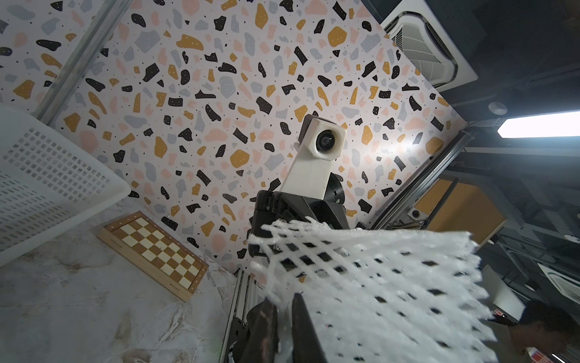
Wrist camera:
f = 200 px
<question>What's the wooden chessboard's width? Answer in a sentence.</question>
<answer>I'd put it at 10.9 cm.</answer>
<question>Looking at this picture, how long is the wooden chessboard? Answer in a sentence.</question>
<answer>It's about 23.8 cm long.</answer>
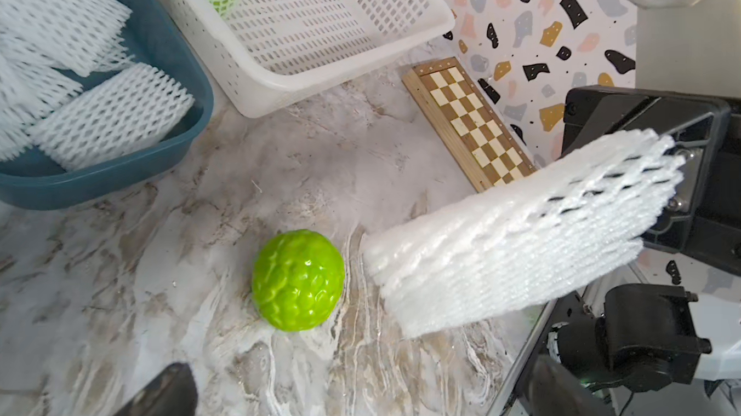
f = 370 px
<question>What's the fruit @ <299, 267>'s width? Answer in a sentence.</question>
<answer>I'd put it at 6.9 cm.</answer>
